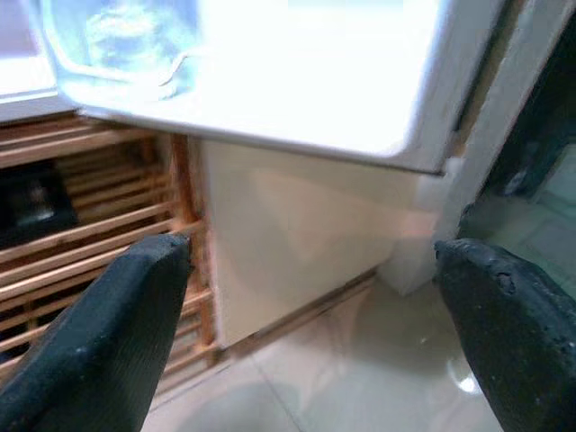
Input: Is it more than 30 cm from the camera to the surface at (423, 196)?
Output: yes
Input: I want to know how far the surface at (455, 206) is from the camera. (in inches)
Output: 33.5
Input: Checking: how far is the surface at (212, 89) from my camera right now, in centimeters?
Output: 32.7
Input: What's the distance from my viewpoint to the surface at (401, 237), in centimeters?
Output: 92.2
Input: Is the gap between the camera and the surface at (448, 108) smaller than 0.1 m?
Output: no
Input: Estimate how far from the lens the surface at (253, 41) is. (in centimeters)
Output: 31.1
